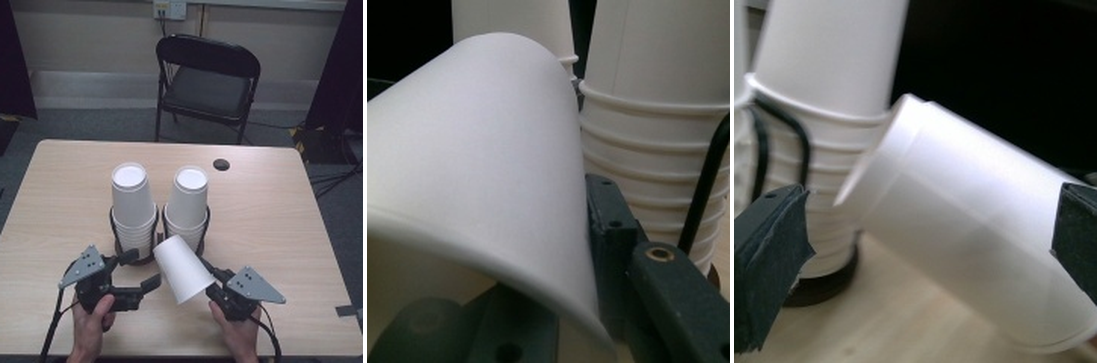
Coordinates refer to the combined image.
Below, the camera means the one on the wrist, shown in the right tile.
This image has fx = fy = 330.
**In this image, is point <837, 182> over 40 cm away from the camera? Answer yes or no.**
no

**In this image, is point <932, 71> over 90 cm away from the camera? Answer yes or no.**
yes

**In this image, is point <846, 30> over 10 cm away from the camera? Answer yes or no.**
yes

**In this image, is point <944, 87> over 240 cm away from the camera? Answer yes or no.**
no

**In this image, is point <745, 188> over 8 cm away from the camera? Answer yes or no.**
yes

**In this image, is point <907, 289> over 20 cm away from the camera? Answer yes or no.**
yes

